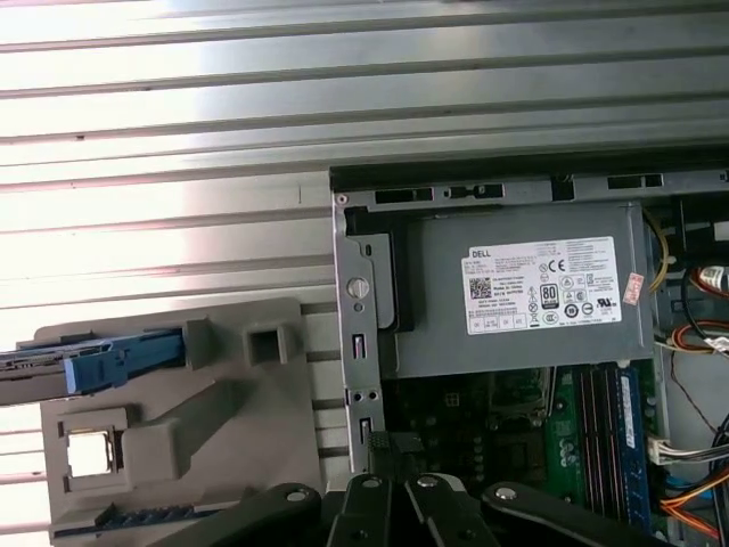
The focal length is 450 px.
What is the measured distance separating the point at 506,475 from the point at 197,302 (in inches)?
11.26

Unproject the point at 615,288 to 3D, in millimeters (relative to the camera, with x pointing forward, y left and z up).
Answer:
(223, -126, -5)

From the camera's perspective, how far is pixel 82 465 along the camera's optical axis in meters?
0.348

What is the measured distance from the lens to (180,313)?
0.372 metres

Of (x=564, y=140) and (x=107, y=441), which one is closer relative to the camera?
(x=107, y=441)

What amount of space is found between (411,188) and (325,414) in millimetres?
229

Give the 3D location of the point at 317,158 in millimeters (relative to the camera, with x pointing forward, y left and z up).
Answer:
(383, 38, 101)

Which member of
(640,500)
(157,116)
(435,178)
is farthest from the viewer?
(157,116)

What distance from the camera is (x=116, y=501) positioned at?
1.180 feet

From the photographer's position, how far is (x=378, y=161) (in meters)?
0.384

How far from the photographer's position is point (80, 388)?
0.212 m

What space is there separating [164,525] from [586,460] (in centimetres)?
33.7

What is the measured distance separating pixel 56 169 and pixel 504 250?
0.374 meters

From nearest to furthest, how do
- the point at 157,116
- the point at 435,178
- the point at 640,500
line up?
the point at 435,178 < the point at 640,500 < the point at 157,116

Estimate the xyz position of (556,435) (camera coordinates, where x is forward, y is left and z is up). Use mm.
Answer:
(359, -156, -126)

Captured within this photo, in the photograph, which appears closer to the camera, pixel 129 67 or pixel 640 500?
pixel 640 500

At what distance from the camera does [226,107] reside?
0.384m

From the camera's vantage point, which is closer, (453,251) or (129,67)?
(453,251)

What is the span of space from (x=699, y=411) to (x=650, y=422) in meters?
0.053

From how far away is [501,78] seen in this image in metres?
0.390

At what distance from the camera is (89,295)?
0.375 meters

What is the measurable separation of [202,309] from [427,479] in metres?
0.295

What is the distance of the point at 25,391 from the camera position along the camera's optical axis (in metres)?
0.218
